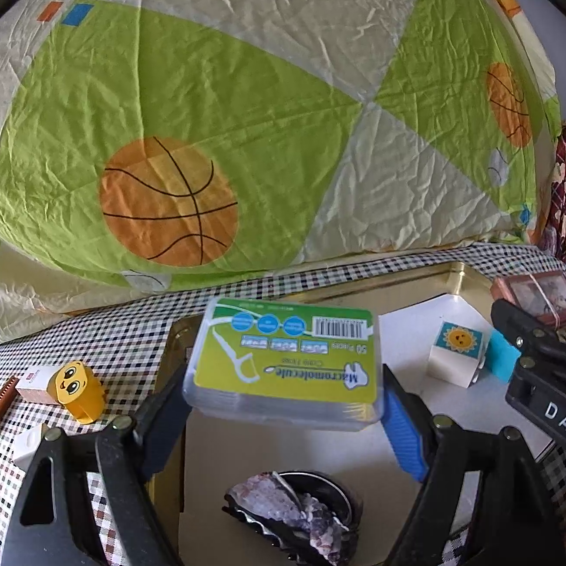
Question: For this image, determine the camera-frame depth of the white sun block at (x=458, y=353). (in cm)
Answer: around 15.3 centimeters

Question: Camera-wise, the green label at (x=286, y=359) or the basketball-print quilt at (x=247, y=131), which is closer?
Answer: the green label

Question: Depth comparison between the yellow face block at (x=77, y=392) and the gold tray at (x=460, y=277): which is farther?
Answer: the gold tray

